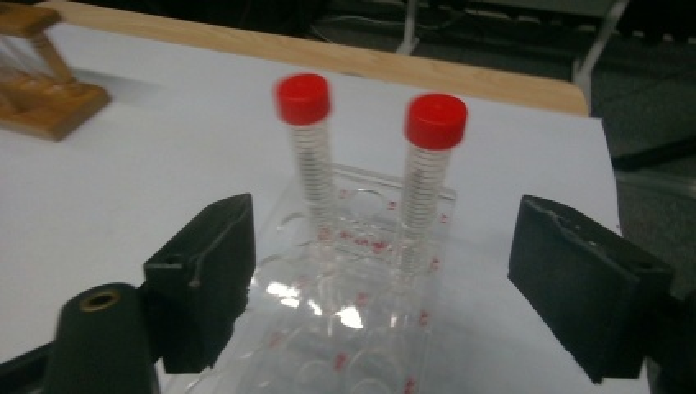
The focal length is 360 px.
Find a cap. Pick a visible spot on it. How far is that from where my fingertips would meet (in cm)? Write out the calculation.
Where the fingertips would meet: at (375, 224), depth ≈ 11.2 cm
Cap: at (439, 112), depth ≈ 11.8 cm
Forward = object depth - fingertip depth = 11.8 - 11.2 = 0.6 cm
Right of the fingertips ≈ 2.2 cm
Down from the fingertips ≈ -3.7 cm
Total distance = sqrt(forward^2 + right^2 + down^2) = sqrt(0.6^2 + 2.2^2 + (-3.7)^2) = 4.3 cm
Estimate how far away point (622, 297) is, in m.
0.064
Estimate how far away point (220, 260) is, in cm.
7.3
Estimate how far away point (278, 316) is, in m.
0.204
